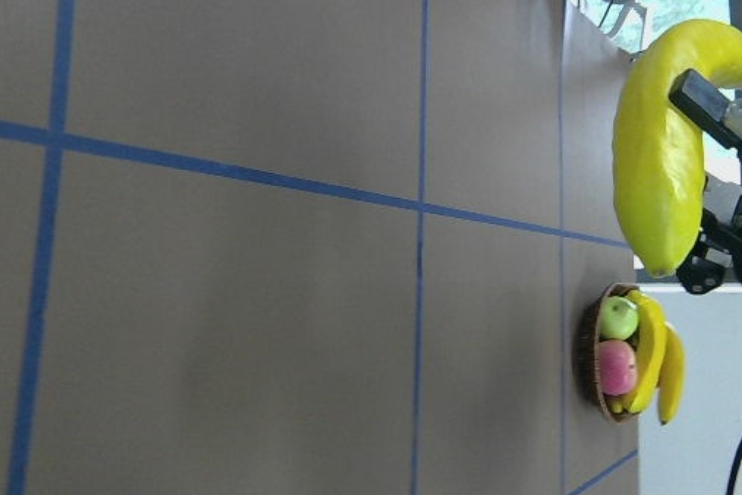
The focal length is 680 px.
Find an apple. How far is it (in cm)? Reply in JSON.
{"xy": [618, 311], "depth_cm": 110.7}
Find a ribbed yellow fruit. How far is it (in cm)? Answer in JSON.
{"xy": [657, 142], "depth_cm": 30.1}
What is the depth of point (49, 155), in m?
0.399
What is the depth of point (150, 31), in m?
0.462
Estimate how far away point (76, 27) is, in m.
0.419
